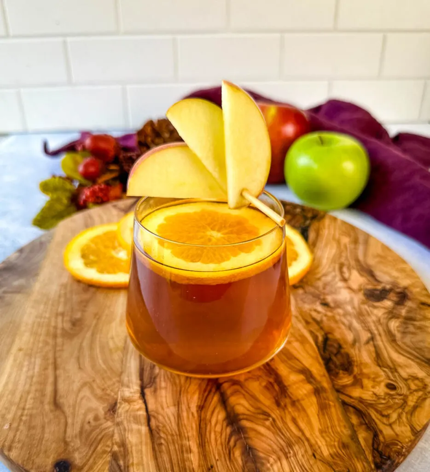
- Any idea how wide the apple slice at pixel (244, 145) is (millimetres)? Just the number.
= 24
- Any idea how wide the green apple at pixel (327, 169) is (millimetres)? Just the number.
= 72
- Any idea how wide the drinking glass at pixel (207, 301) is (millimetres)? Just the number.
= 90
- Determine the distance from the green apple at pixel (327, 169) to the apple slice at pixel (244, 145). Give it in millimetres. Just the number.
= 235
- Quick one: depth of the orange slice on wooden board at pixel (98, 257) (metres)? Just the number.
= 0.495
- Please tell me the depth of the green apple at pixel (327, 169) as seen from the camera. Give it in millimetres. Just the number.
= 600
